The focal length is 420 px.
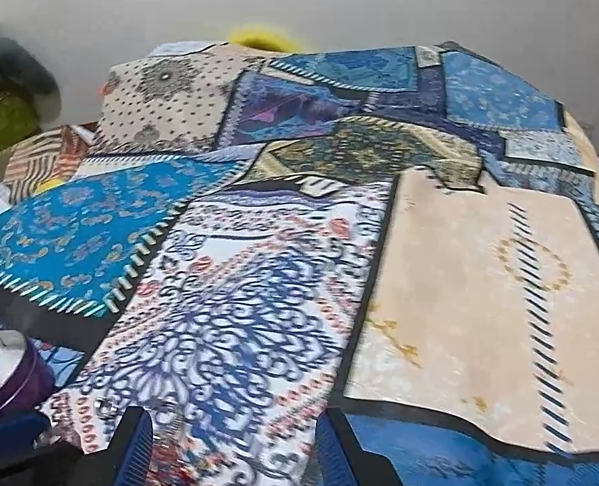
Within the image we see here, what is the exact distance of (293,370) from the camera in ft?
0.563

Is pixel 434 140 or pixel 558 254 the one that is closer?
pixel 558 254

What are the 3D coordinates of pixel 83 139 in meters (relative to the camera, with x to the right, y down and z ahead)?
(-0.536, -0.289, 0.951)

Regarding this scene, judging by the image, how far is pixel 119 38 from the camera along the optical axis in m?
1.387

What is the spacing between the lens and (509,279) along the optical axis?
0.240 metres

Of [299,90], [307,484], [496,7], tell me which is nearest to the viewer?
[307,484]

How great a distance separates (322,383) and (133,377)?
0.084 m

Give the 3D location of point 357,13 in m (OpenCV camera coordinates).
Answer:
(0.226, -0.798, 1.278)

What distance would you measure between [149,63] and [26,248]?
1.494 feet

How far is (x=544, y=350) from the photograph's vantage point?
19.1cm

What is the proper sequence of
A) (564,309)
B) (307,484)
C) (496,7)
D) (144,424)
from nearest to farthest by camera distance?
(144,424)
(307,484)
(564,309)
(496,7)

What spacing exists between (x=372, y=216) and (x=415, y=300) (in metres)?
0.070

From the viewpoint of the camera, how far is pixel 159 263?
28.8cm

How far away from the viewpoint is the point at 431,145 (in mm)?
451

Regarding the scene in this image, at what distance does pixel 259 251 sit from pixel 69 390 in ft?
0.449

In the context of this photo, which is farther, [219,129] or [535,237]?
[219,129]

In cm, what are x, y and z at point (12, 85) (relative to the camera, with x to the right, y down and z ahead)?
(-112.8, -72.1, 134.2)

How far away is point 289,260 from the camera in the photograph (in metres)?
0.220

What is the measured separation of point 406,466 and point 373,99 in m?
0.620

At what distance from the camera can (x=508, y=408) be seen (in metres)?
0.158

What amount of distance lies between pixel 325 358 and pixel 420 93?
59.4 centimetres

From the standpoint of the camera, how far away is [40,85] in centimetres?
143.3

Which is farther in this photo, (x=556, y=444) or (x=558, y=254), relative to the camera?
(x=558, y=254)
